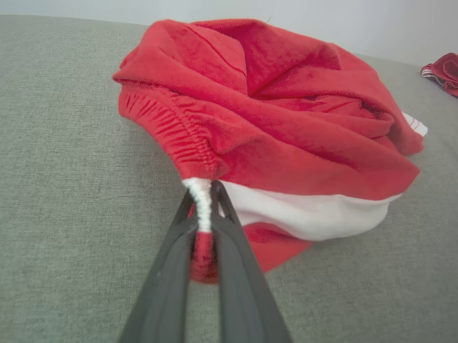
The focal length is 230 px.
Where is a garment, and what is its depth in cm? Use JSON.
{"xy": [236, 104], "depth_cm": 12.3}
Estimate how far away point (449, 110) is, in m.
0.317
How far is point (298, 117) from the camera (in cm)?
13.5
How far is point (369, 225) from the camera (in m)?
0.153
